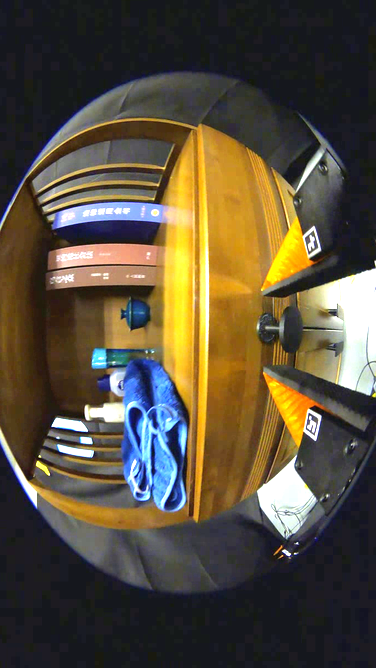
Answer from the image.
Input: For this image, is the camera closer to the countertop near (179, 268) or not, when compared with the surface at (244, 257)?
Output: no
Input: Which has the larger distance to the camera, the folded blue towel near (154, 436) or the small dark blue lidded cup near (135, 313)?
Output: small dark blue lidded cup
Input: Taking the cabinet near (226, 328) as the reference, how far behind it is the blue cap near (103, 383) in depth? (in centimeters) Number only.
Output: 21.1
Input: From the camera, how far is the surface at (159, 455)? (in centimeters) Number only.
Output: 14.8
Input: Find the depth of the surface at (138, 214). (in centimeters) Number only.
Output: 26.7
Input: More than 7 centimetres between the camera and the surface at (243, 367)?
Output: yes
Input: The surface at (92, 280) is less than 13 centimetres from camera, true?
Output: no
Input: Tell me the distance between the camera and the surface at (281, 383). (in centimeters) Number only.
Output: 10.2
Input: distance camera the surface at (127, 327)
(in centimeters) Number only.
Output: 45.2
